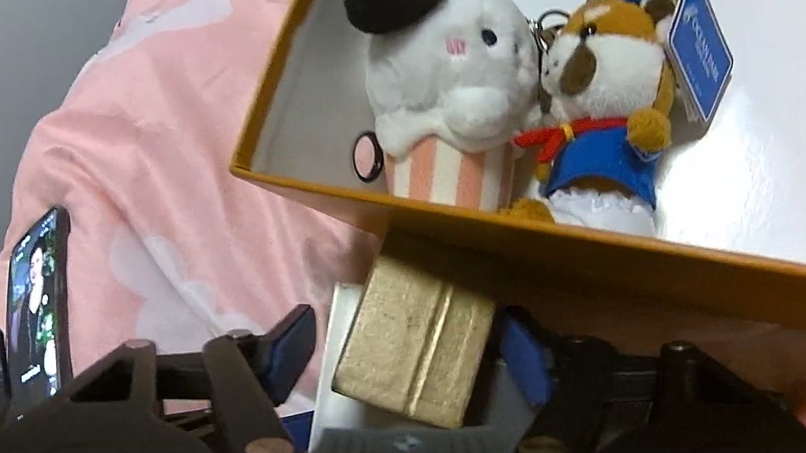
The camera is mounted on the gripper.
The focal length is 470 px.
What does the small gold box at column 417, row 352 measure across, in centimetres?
4.2 cm
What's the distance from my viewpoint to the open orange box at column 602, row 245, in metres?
0.091 m
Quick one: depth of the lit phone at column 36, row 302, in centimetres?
20.5 cm
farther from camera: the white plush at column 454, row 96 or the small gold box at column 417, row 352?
the white plush
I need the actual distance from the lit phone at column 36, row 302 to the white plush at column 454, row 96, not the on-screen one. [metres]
0.260 m
